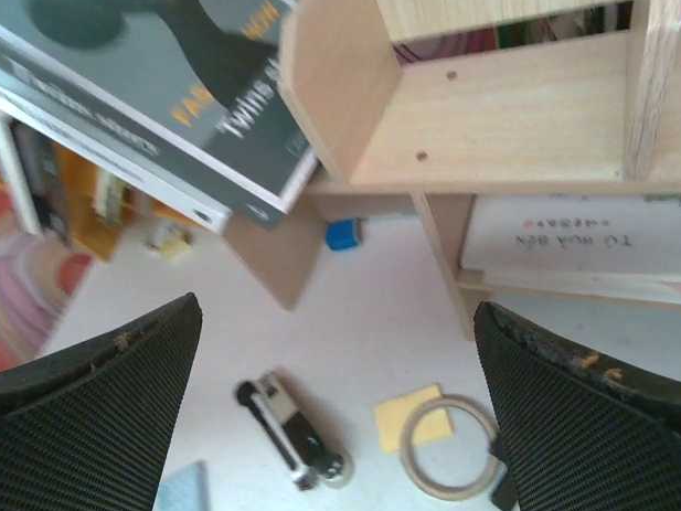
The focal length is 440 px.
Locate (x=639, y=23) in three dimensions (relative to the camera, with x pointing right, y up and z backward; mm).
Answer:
(150, 116, -217)

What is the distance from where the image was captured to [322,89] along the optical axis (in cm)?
29.2

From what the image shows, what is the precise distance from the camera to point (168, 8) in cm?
31.2

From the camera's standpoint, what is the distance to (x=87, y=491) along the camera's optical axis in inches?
3.33

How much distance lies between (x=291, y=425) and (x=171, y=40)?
365 mm

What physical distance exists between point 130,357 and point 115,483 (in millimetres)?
27

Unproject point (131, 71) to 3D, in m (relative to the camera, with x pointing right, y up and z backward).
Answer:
(-0.138, 0.122, -0.287)

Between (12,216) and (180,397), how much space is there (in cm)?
88.8

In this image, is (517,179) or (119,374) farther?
(517,179)

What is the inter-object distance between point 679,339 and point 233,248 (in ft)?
1.51

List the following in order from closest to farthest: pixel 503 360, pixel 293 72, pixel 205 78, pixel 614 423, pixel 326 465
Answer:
1. pixel 614 423
2. pixel 503 360
3. pixel 293 72
4. pixel 205 78
5. pixel 326 465

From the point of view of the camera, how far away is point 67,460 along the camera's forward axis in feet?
0.26

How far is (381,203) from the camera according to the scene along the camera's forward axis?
658 mm

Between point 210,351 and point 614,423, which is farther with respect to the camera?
point 210,351

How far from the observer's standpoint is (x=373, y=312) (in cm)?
55.9

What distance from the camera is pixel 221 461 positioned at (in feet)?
1.69

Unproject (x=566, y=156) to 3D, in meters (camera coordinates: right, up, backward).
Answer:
(0.140, 0.061, -0.268)

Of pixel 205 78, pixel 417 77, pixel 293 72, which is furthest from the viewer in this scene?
pixel 417 77

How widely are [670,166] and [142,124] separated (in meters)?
0.31

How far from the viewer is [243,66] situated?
0.32 m

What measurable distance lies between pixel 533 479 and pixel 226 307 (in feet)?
1.99

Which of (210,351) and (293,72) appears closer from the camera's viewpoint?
(293,72)

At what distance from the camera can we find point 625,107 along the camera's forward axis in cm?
26.3
